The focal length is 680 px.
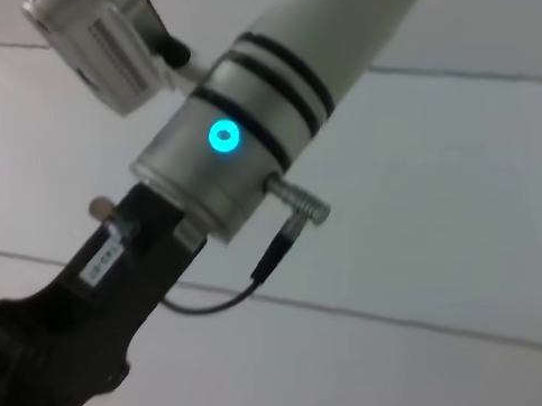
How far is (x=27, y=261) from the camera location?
2.387 ft

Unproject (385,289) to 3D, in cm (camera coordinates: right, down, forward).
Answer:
(10.8, 8.2, 64.0)

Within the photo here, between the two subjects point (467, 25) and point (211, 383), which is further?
point (467, 25)

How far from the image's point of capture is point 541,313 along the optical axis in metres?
0.60

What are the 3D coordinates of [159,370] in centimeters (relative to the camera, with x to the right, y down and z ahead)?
(-10.0, 15.2, 61.7)

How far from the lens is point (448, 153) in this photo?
2.450ft

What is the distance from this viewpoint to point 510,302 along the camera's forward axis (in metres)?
0.61

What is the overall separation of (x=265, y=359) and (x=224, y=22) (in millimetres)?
455

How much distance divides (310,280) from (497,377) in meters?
0.19

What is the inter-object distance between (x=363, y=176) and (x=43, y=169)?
380mm

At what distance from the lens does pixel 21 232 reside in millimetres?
758

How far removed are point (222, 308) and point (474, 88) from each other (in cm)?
40.8

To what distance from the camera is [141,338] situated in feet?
2.11

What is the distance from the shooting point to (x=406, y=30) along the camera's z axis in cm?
80.8

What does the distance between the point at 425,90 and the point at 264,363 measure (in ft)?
1.32

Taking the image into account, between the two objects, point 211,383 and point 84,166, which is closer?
point 211,383

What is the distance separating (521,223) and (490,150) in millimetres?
107

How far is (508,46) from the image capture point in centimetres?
78.3

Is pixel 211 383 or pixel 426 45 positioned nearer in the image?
pixel 211 383

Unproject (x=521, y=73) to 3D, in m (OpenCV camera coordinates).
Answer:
(0.292, -0.151, 0.801)

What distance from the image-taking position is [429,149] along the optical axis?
75.5 centimetres
